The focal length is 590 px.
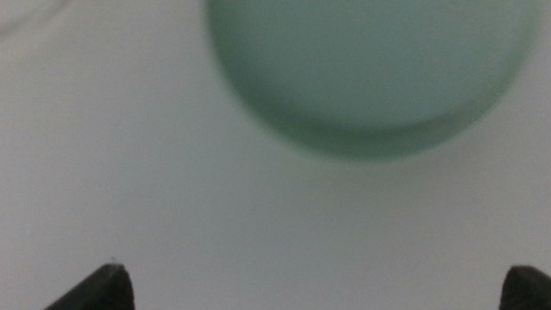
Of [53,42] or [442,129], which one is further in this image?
[53,42]

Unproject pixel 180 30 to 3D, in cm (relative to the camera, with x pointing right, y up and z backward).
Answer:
(-5.6, 7.2, -34.6)

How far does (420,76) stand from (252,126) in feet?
0.32

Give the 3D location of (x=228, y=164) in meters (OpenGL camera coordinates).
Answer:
(-0.026, -0.006, -0.333)

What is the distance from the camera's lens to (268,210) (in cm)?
32.8

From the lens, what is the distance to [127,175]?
0.34 meters

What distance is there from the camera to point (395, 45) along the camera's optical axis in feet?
1.10

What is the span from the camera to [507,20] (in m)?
0.33

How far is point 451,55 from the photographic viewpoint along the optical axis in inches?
13.04

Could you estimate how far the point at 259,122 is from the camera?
33.2cm

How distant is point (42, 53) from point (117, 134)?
0.07 metres

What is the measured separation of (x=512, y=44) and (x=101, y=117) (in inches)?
9.24

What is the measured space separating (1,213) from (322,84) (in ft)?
0.64

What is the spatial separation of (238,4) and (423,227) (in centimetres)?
16.4

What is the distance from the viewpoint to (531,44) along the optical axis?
13.04 inches

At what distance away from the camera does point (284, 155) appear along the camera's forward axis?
0.33 metres

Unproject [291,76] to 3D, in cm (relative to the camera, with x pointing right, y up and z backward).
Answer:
(0.9, 4.4, -33.6)

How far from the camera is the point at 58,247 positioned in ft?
1.08

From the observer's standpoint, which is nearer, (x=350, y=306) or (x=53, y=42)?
(x=350, y=306)

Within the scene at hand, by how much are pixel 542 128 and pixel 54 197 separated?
0.27 meters
